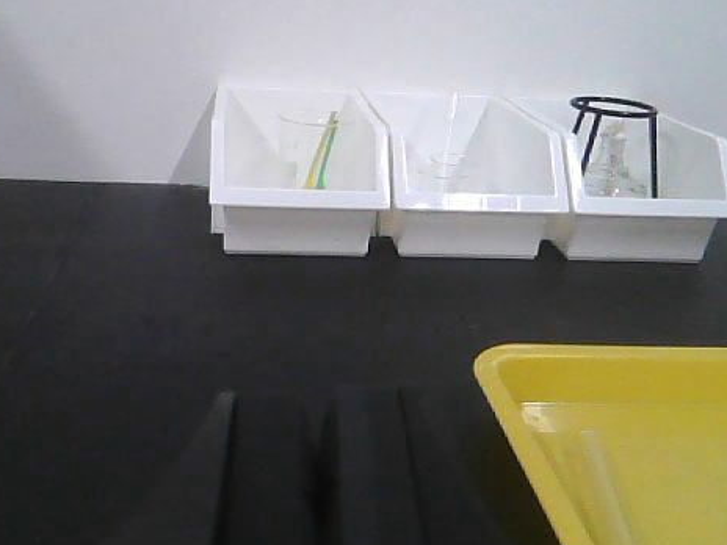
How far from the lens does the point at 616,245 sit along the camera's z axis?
72.0 centimetres

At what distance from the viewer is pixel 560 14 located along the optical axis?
33.10 inches

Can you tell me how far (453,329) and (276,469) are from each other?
0.486m

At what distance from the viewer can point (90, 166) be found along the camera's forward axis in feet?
2.699

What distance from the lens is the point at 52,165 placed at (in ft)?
2.674

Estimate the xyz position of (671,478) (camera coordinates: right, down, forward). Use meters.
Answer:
(0.164, 0.110, 0.432)

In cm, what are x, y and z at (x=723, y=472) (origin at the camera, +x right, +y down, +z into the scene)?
(19.5, 10.8, 44.1)

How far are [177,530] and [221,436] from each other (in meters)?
0.021

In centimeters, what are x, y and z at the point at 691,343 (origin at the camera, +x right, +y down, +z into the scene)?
(23.9, 5.2, 58.9)

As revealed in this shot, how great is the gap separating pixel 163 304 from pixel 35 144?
1.139 feet

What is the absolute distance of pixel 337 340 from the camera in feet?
1.784

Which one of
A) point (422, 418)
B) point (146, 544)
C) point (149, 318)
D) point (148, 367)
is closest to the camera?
point (146, 544)

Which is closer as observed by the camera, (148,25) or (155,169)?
(148,25)

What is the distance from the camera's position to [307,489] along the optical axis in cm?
9.3

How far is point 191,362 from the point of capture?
19.64 inches

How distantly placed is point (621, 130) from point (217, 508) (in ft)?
2.455

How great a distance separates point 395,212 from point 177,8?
320 mm

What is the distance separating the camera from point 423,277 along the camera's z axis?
658 mm

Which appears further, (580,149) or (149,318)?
(580,149)

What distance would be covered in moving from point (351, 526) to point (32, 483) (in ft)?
1.141

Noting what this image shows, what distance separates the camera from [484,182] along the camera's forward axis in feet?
2.708

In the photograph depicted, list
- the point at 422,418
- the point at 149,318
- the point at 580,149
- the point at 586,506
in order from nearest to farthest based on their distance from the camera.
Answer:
the point at 422,418, the point at 586,506, the point at 149,318, the point at 580,149
